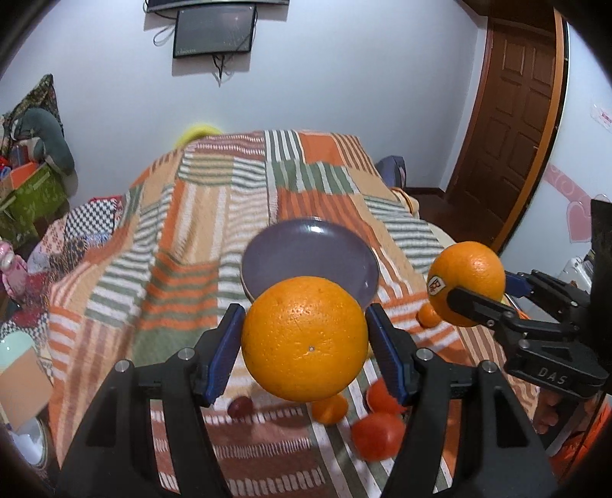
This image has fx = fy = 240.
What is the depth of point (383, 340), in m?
0.09
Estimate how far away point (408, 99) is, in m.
1.34
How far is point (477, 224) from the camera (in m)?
1.70
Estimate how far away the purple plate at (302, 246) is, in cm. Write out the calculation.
True size ≈ 19.5 cm
Edge pixels: (242, 256), (378, 266)
Size in pixels = √((378 - 242)² + (266 - 256)²) = 136 px
Distance = focal length × true size / size in pixels = 240 × 19.5 / 136 = 34.4 cm
